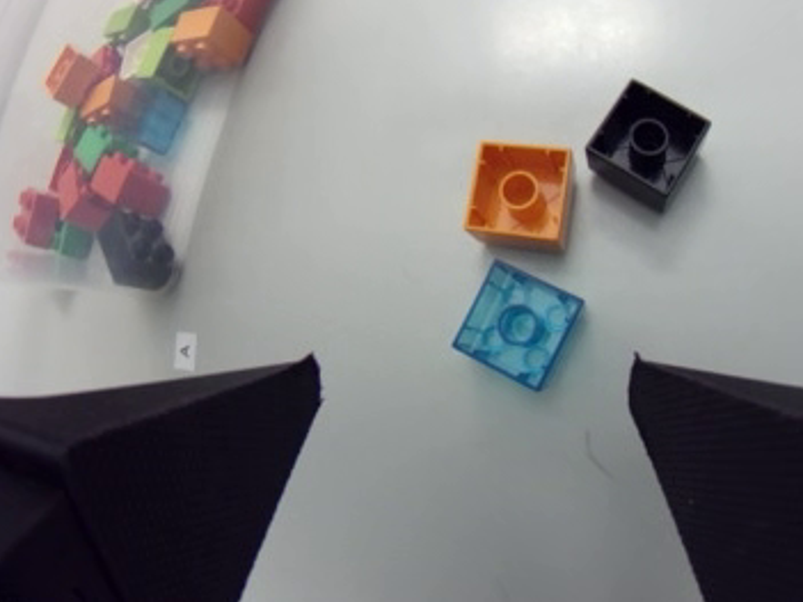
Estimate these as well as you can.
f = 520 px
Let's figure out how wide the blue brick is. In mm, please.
About 32 millimeters.

